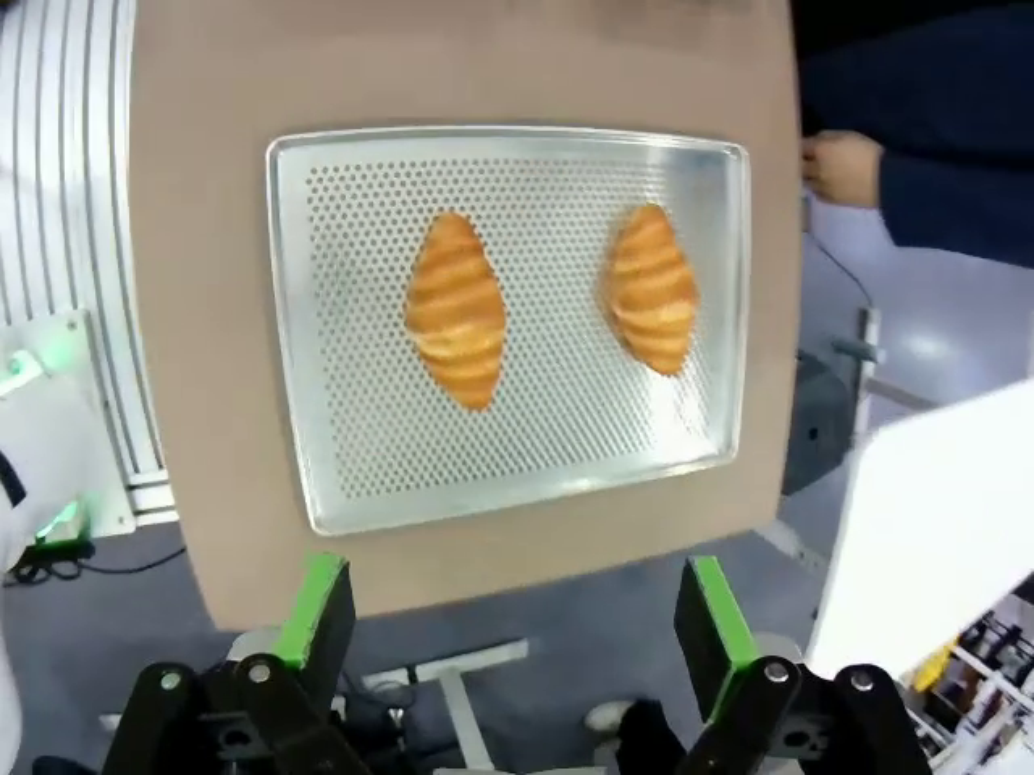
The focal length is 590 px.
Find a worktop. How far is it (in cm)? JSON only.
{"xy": [453, 65], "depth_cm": 39.3}
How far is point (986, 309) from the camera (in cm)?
207.9
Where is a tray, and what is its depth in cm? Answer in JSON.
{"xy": [533, 470], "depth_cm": 50.5}
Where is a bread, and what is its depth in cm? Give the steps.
Position in the image: (456, 307)
Endpoints: (455, 213), (455, 401)
Size in pixels = 401 − 213 = 188 px
Physical size ≈ 13.9 cm
Depth = focal length × physical size / size in pixels = 590 × 13.9 / 188 = 43.6 cm
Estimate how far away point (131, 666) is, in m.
1.35
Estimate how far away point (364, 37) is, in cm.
36.7
